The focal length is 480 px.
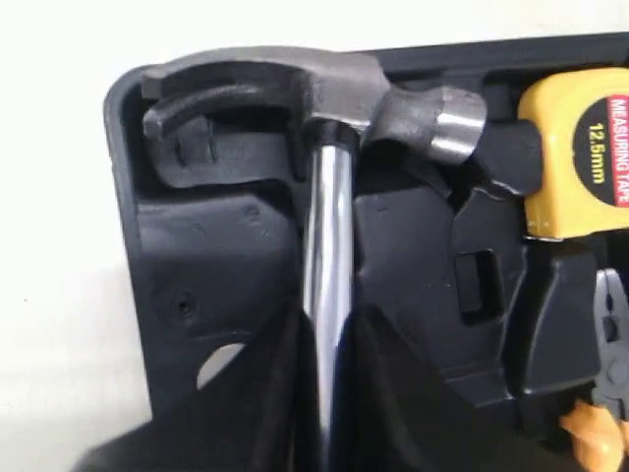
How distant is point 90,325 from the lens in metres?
0.168

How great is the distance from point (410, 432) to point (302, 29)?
0.524 ft

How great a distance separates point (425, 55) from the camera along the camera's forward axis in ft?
0.550

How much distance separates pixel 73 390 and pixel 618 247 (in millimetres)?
206

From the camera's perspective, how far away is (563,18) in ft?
0.709

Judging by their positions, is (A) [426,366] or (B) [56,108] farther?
(B) [56,108]

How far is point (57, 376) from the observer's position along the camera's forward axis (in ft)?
0.544

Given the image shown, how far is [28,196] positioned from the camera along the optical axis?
165mm

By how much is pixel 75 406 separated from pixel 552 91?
7.75 inches

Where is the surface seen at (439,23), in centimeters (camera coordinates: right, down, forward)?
(5.2, -8.0, 20.1)

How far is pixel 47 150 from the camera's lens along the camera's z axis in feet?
0.547

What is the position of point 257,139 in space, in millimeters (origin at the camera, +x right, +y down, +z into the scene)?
(-19, -26, 159)

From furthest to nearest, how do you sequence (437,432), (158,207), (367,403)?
(158,207), (367,403), (437,432)

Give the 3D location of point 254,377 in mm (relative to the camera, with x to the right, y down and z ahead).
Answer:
(-10, 26, 80)

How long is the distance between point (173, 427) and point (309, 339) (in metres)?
0.043

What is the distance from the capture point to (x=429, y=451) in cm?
5.8

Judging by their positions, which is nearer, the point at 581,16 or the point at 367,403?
the point at 367,403

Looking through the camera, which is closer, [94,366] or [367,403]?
[367,403]

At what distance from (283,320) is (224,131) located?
7.6cm

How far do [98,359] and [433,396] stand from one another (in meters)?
0.133

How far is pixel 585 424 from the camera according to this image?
18.4 cm

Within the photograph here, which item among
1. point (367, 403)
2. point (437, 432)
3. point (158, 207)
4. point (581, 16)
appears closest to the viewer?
point (437, 432)

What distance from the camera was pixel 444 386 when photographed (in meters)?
0.080
